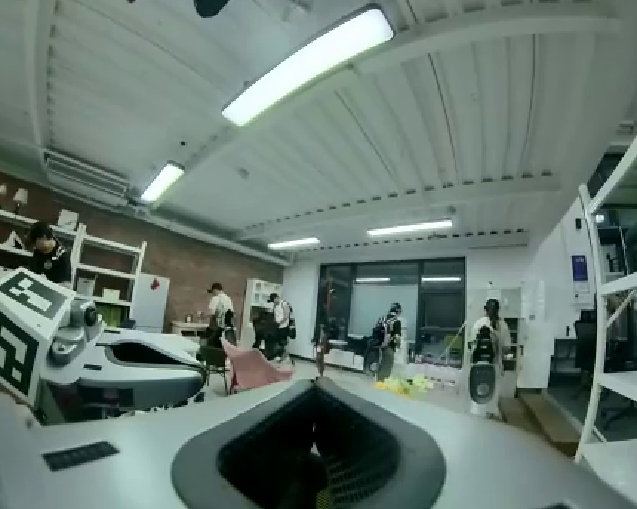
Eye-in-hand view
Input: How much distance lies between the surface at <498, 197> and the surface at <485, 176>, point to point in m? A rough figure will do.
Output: 0.3
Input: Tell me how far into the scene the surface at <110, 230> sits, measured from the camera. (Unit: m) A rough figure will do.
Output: 3.2
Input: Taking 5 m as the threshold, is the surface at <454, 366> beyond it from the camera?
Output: no
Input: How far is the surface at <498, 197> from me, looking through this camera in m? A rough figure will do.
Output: 2.3
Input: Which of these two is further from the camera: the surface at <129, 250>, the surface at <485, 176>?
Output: surface at <129, 250>
